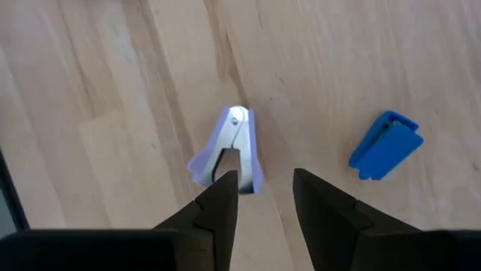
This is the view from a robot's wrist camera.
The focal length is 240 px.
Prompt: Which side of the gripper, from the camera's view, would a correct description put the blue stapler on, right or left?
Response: right

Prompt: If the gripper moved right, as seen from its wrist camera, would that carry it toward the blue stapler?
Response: yes

